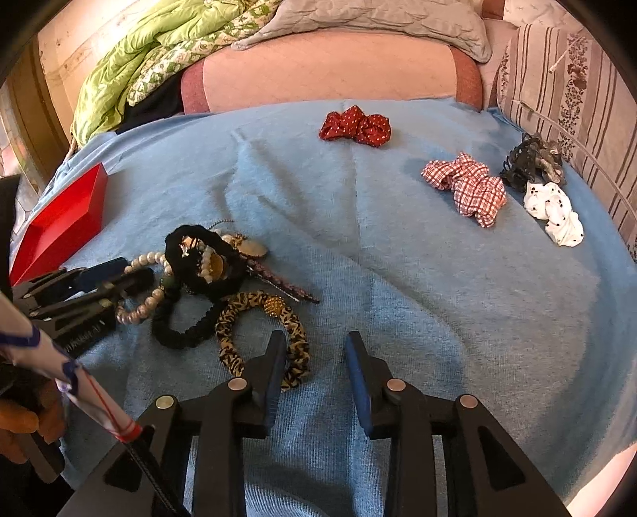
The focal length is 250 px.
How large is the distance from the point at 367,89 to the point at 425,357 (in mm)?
577

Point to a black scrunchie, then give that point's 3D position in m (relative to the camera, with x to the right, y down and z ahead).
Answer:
(178, 337), at (-0.083, 0.039, 0.129)

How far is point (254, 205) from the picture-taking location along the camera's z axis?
0.689 ft

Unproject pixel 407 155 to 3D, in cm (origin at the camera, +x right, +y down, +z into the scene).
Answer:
(11.1, -14.2, 25.2)

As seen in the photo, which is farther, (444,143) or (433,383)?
(444,143)

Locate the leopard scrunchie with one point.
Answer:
[226,330]

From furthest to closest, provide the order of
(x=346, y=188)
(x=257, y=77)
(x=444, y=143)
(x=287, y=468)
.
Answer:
(x=257, y=77)
(x=444, y=143)
(x=346, y=188)
(x=287, y=468)

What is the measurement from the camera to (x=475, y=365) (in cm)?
10.8

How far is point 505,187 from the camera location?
211 millimetres

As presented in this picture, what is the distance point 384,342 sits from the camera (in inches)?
5.01

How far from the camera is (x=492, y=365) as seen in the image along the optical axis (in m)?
0.108

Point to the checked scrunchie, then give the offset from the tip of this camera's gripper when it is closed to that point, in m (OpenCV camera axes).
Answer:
(466,187), offset (0.130, -0.111, 0.041)

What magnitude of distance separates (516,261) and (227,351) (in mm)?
221

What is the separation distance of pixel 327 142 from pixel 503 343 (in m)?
0.286

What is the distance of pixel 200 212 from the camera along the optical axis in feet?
0.704

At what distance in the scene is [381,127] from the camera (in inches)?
9.85

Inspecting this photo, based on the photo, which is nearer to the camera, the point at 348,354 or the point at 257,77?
the point at 348,354

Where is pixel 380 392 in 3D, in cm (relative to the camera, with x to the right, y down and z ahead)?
(2.3, 4.1, 7.5)

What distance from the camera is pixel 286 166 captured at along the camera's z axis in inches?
9.79

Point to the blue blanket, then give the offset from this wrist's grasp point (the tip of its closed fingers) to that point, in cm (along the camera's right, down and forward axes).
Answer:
(399,278), offset (5.4, -3.3, 2.4)

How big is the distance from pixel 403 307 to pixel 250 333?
90mm
